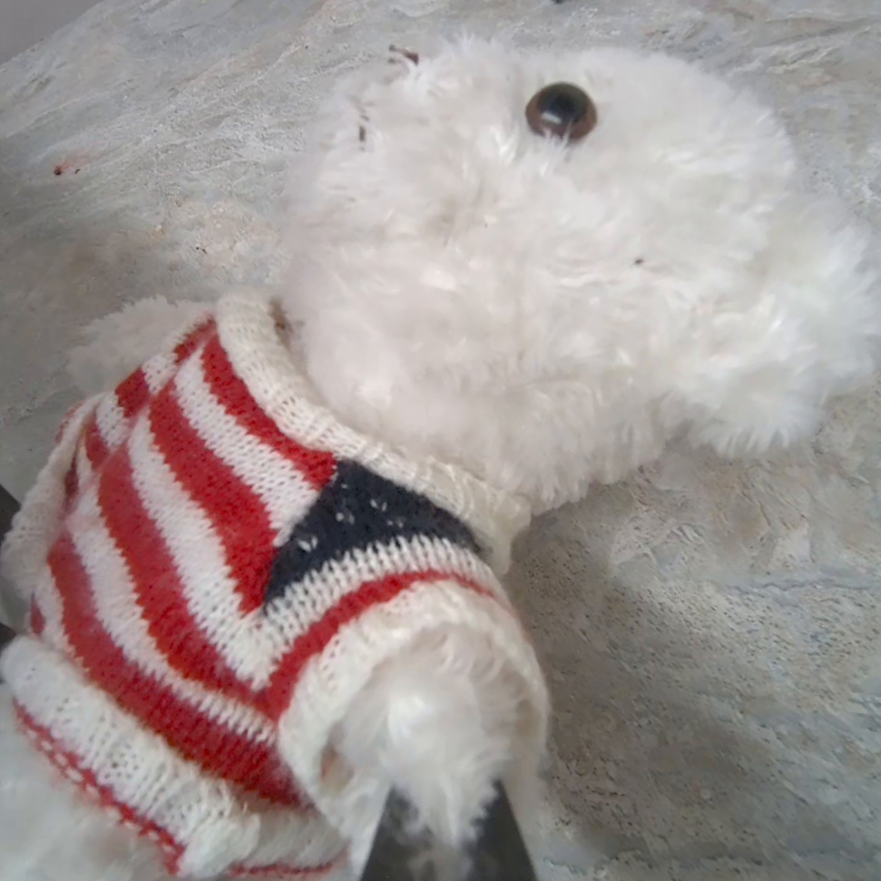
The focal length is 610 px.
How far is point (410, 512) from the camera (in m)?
0.11
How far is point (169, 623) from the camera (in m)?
0.11
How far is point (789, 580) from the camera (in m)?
0.18
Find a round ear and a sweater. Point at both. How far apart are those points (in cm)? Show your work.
Round ear: pixel (788, 334), depth ≈ 12.2 cm
Sweater: pixel (232, 553), depth ≈ 11.0 cm
Gap across the image ≈ 11.4 cm
Depth gap = 12.2 - 11.0 = 1.2 cm
Distance = sqrt(gap across the image^2 + depth gap^2) = sqrt(11.4^2 + 1.2^2) = 11.5 cm
